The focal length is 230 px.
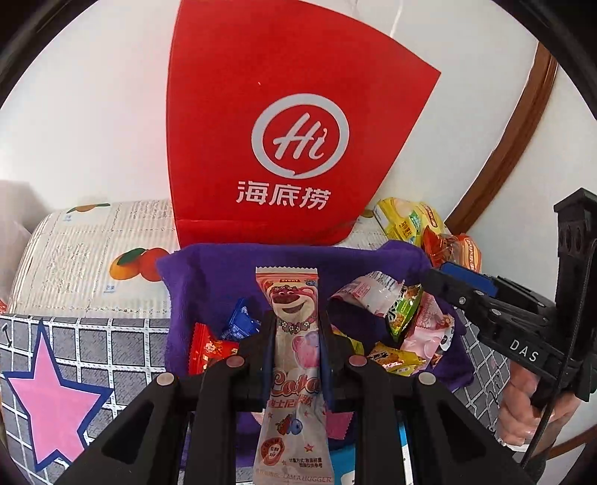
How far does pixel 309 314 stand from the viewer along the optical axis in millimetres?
107

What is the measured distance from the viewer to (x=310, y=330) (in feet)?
0.328

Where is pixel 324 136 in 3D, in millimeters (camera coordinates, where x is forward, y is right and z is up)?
(174, 25, 104)

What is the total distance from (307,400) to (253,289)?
16.5 cm

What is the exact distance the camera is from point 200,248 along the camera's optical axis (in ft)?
0.719

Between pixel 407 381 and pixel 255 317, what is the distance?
6.68 inches

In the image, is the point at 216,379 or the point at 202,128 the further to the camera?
the point at 202,128

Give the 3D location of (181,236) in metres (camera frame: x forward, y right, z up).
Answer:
(0.235, -0.127, 0.025)

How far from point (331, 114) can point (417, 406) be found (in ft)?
0.636

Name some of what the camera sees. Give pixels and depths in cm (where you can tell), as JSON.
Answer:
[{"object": "grey grid bedsheet", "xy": [111, 335], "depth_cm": 16.2}, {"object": "long pink-and-white bear snack packet", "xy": [292, 298], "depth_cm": 11.5}, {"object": "purple cloth bin", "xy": [223, 261], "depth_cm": 22.6}, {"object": "orange-print pillow", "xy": [93, 254]}]

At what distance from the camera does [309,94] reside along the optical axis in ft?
0.459

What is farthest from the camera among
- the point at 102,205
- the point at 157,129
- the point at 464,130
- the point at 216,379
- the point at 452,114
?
the point at 464,130

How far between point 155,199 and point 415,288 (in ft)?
1.239

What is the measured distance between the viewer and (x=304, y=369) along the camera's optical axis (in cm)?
8.8

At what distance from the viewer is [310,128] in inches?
6.50

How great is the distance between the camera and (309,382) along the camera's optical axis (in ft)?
0.278

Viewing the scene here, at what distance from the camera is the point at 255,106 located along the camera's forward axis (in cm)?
14.1

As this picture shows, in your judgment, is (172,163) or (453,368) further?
(453,368)
